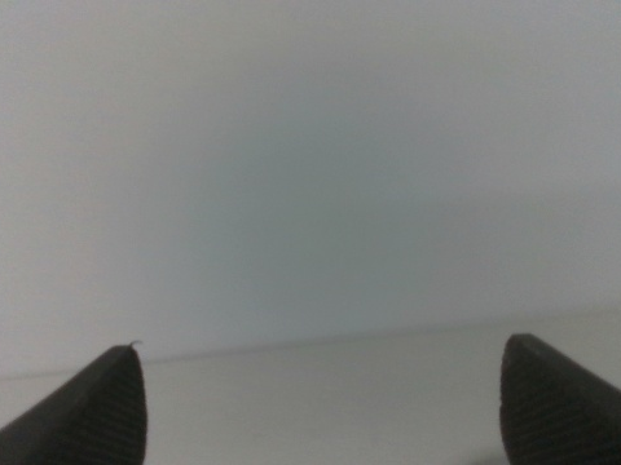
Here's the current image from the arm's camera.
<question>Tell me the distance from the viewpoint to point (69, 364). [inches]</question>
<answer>24.4 inches.</answer>
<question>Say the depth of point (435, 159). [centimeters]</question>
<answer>58.8 centimeters.</answer>
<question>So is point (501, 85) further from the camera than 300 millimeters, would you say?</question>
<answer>Yes.</answer>
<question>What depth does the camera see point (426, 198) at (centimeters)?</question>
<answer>60.8 centimeters.</answer>
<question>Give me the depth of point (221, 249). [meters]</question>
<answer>0.585 meters.</answer>
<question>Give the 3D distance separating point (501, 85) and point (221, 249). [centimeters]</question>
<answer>31.4 centimeters.</answer>
